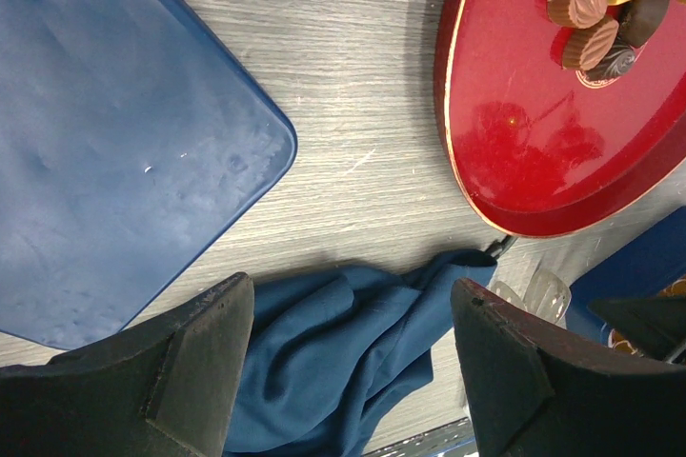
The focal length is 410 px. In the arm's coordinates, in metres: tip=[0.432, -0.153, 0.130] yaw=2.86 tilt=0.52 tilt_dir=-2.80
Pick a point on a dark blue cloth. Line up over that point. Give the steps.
Dark blue cloth: pixel (350, 321)
Going straight down, the gripper lands at: (275, 173)
Offset right in the image: about 0.036 m
Offset up in the image: about -0.111 m
Image right, in the arm's axes = (cos(yaw), sin(yaw)) = (cos(2.86), sin(2.86)) = (-0.961, 0.278)
Image up, in the arm's axes = (-sin(yaw), cos(yaw)) = (-0.278, -0.961)
Move = offset right * image right + offset up * image up = 0.036 * (-0.961, 0.278) + (-0.111) * (-0.278, -0.961) = (-0.004, 0.117) m
Goal = tip + move = (0.432, -0.153) + (-0.004, 0.117) = (0.428, -0.036) m
Distance to move = sqrt((-0.004)^2 + 0.117^2) = 0.117 m
Lined up to begin with (within 0.02 m)? 0.117 >= 0.02, so no
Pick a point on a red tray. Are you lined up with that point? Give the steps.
Red tray: pixel (560, 147)
Going straight down, the gripper lands at: (275, 173)
Offset right in the image: about 0.227 m
Offset up in the image: about -0.023 m (measured in the arm's xy plane; from this camera angle, the point appears above the landing spot)
Image right, in the arm's axes = (cos(yaw), sin(yaw)) = (cos(2.86), sin(2.86)) = (-0.961, 0.278)
Image up, in the arm's axes = (-sin(yaw), cos(yaw)) = (-0.278, -0.961)
Move = offset right * image right + offset up * image up = 0.227 * (-0.961, 0.278) + (-0.023) * (-0.278, -0.961) = (-0.212, 0.085) m
Goal = tip + move = (0.432, -0.153) + (-0.212, 0.085) = (0.220, -0.068) m
Distance to move = sqrt((-0.212)^2 + 0.085^2) = 0.228 m
Lined up (within 0.02 m)? 0.228 >= 0.02, so no
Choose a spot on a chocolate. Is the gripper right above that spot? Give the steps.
Chocolate: pixel (591, 42)
Going straight down, the gripper lands at: (275, 173)
Offset right in the image: about 0.204 m
Offset up in the image: about 0.057 m
Image right, in the arm's axes = (cos(yaw), sin(yaw)) = (cos(2.86), sin(2.86)) = (-0.961, 0.278)
Image up, in the arm's axes = (-sin(yaw), cos(yaw)) = (-0.278, -0.961)
Move = offset right * image right + offset up * image up = 0.204 * (-0.961, 0.278) + 0.057 * (-0.278, -0.961) = (-0.212, 0.002) m
Goal = tip + move = (0.432, -0.153) + (-0.212, 0.002) = (0.220, -0.151) m
Distance to move = sqrt((-0.212)^2 + 0.002^2) = 0.212 m
Lined up (within 0.02 m)? 0.212 >= 0.02, so no
